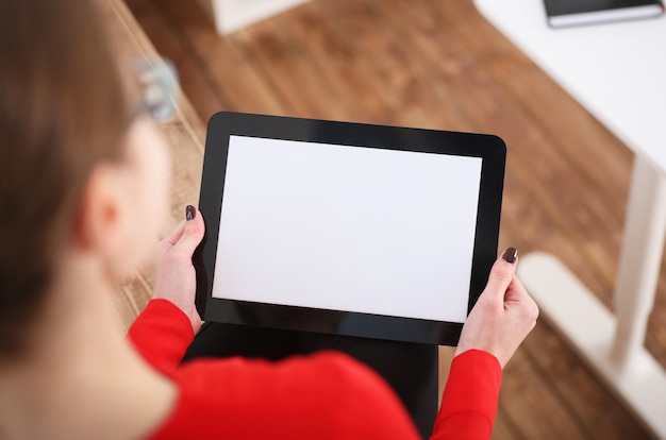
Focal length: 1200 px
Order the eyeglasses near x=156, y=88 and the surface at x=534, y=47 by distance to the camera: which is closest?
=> I'd say the surface at x=534, y=47.
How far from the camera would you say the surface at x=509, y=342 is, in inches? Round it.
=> I'd estimate 25 in.
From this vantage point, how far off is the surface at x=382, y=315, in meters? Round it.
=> Approximately 0.64 m.
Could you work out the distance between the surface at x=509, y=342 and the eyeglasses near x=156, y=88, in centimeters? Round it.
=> About 35 cm apart.
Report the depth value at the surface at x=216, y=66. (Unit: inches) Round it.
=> The depth is 43 in.
